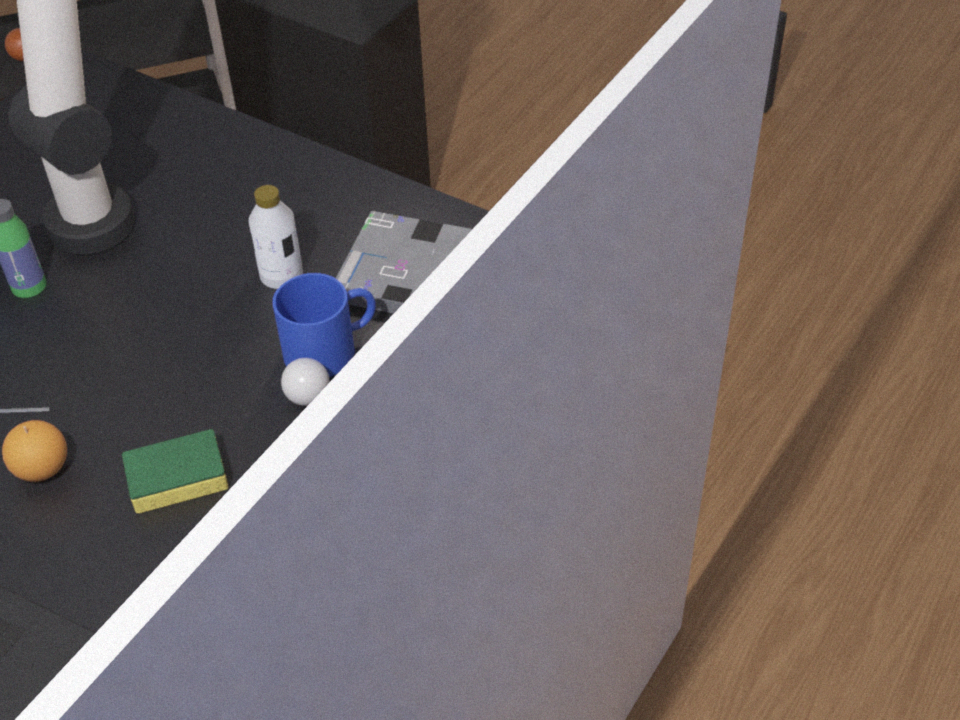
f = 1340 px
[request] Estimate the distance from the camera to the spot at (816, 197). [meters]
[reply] Maybe 3.03 metres.
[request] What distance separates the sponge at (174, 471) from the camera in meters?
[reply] Roughly 1.50 metres.
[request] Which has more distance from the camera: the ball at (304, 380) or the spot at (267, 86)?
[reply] It's the spot at (267, 86).
